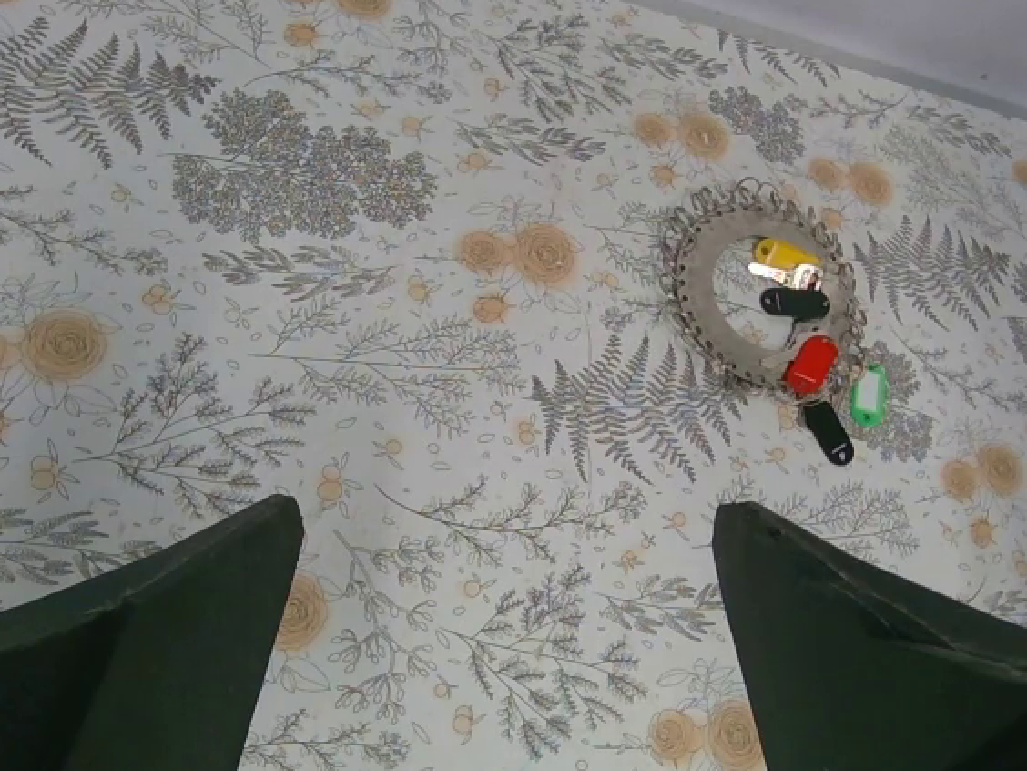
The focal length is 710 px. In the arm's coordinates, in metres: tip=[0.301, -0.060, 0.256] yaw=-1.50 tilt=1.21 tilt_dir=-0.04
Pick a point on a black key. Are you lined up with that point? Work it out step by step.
Black key: at (822, 421)
Where the gripper would land, going straight down: (385, 601)
Gap right in the picture ≈ 0.281 m
Gap up in the picture ≈ 0.121 m
Picture right, in the arm's axes = (cos(yaw), sin(yaw)) = (cos(-1.50), sin(-1.50)) = (0.071, -0.997)
Picture up, in the arm's axes = (-sin(yaw), cos(yaw)) = (0.997, 0.071)
Move = gap right × picture right + gap up × picture up = 0.281 × (0.071, -0.997) + 0.121 × (0.997, 0.071) = (0.141, -0.272) m
Target = tip + move = (0.301, -0.060) + (0.141, -0.272) = (0.442, -0.332) m
Distance to move = √(0.141² + (-0.272)²) = 0.306 m
Lined up (within 0.02 m)? 0.306 ≥ 0.02, so no
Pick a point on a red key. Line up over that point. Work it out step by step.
Red key: at (805, 372)
Where the gripper would land, going straight down: (385, 601)
Gap right in the picture ≈ 0.263 m
Gap up in the picture ≈ 0.151 m
Picture right, in the arm's axes = (cos(yaw), sin(yaw)) = (cos(-1.50), sin(-1.50)) = (0.071, -0.997)
Picture up, in the arm's axes = (-sin(yaw), cos(yaw)) = (0.997, 0.071)
Move = gap right × picture right + gap up × picture up = 0.263 × (0.071, -0.997) + 0.151 × (0.997, 0.071) = (0.169, -0.251) m
Target = tip + move = (0.301, -0.060) + (0.169, -0.251) = (0.470, -0.311) m
Distance to move = √(0.169² + (-0.251)²) = 0.303 m
Already lined up (within 0.02 m)? 0.303 ≥ 0.02, so no
